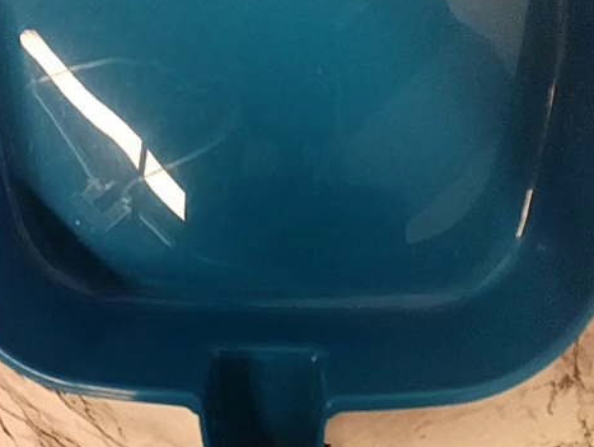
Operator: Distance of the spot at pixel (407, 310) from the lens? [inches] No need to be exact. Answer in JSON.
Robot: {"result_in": 3}
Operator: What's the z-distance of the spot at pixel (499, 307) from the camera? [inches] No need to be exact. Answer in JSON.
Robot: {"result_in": 3}
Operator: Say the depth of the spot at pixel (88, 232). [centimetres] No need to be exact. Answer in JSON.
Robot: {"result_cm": 8}
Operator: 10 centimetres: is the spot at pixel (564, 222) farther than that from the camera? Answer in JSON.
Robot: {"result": false}
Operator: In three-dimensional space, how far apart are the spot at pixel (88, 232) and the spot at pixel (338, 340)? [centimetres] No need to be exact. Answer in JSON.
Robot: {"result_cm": 5}
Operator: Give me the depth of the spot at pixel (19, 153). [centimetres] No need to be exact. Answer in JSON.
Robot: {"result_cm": 7}
